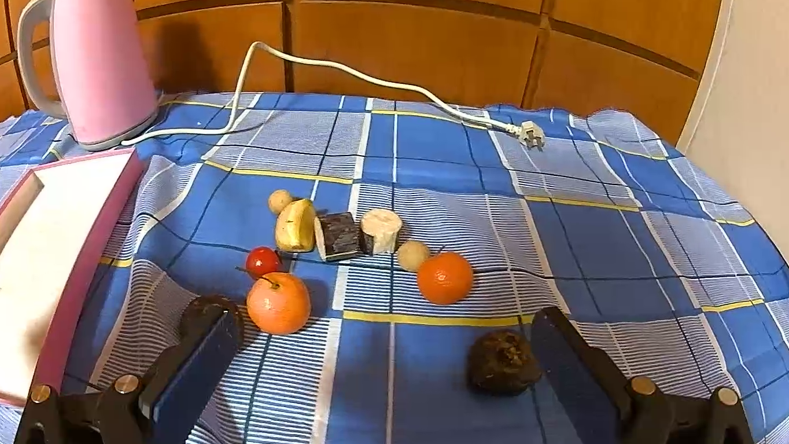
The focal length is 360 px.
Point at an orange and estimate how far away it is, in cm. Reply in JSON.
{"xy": [444, 278], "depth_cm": 23.0}
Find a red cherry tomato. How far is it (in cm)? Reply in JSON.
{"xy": [264, 259], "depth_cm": 23.8}
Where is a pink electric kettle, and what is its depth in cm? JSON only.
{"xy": [107, 95], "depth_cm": 33.7}
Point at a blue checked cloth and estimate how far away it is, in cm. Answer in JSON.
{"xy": [348, 432], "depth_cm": 16.2}
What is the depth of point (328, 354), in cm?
20.6
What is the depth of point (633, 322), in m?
0.23
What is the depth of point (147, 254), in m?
0.22
